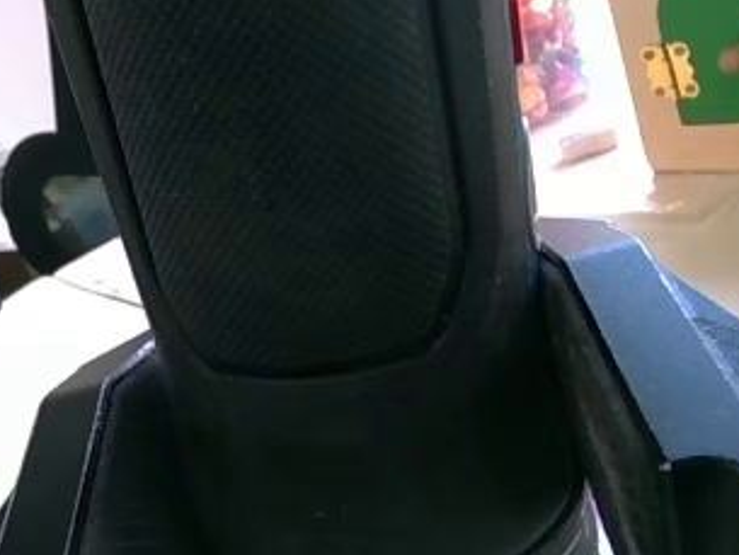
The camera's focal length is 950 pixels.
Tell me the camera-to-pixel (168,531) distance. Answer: About 7.8 centimeters
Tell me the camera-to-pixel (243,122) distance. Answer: About 6.4 centimeters
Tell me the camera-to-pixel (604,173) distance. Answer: About 45.3 centimeters
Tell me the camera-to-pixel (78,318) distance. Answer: About 49.4 centimeters
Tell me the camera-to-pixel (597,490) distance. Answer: About 7.8 centimeters
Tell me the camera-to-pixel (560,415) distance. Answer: About 8.2 centimeters
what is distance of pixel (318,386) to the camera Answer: About 7.2 centimeters
